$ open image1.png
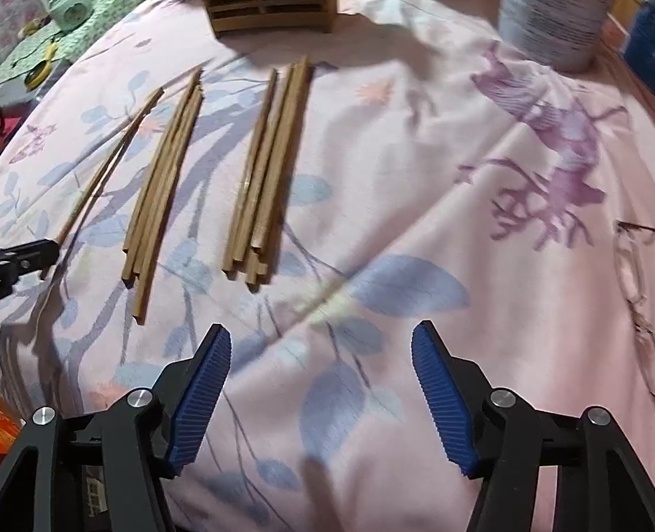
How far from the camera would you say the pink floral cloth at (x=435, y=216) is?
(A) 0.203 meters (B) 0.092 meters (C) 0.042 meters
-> A
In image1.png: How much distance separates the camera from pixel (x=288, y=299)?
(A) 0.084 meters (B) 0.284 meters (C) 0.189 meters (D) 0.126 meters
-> C
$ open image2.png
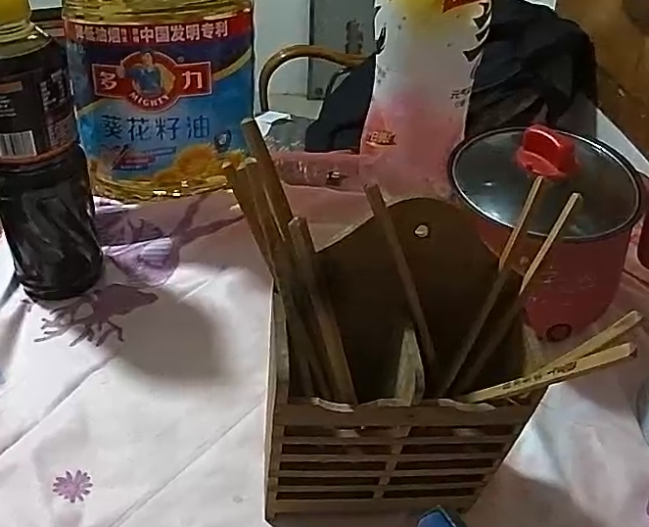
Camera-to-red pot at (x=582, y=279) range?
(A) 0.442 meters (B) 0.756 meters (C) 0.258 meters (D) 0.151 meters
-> A
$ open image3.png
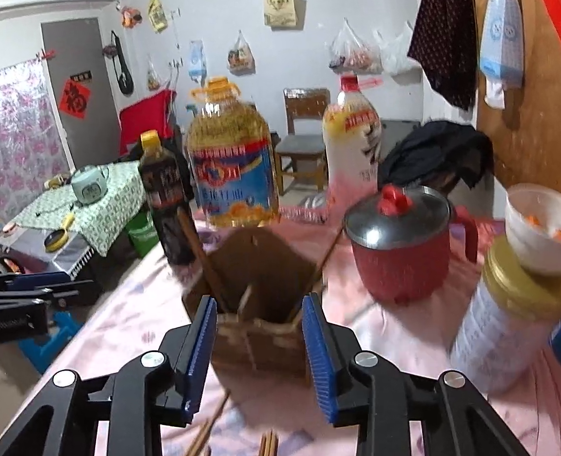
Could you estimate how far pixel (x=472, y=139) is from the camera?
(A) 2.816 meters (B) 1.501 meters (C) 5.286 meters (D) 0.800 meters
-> D
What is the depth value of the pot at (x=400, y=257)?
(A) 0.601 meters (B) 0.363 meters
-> B
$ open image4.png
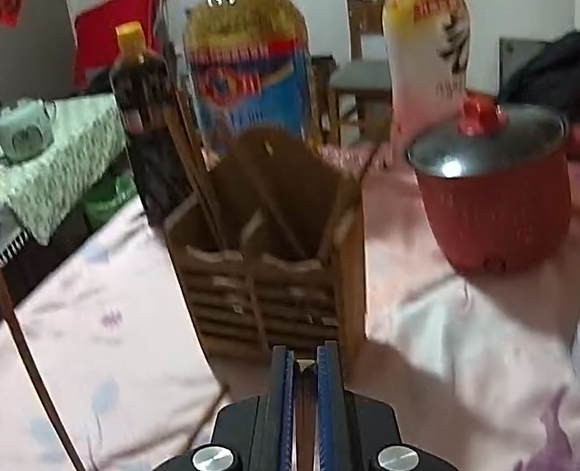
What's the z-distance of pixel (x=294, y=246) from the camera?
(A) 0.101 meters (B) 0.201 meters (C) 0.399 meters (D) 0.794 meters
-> C
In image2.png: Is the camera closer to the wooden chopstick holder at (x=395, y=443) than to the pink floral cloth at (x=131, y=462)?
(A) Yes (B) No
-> A
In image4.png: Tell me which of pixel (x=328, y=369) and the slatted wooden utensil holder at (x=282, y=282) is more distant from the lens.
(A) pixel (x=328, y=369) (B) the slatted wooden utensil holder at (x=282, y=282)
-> B
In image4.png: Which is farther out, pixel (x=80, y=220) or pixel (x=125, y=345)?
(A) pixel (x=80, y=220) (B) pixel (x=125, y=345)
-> A
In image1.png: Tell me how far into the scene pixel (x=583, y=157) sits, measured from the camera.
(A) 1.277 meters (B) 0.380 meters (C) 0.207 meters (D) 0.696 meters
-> C
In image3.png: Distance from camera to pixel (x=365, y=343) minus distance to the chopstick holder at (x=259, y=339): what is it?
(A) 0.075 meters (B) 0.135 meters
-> A
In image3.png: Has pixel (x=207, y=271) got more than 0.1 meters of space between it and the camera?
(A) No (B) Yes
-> B
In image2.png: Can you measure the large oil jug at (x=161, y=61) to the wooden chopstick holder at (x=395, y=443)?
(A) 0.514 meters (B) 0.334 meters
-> B
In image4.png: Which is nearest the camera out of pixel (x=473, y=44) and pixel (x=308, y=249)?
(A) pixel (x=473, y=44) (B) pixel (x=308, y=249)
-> B
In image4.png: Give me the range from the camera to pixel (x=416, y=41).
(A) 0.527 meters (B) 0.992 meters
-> A
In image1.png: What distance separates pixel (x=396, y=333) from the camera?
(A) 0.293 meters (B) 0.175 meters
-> B
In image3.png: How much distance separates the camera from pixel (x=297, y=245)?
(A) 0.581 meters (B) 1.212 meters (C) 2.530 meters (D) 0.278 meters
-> A
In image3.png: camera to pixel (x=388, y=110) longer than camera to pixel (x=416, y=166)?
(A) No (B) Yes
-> B
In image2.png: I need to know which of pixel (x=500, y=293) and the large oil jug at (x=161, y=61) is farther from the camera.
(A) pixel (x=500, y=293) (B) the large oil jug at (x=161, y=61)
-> B
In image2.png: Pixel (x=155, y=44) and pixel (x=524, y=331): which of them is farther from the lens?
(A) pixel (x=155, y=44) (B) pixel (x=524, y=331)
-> A
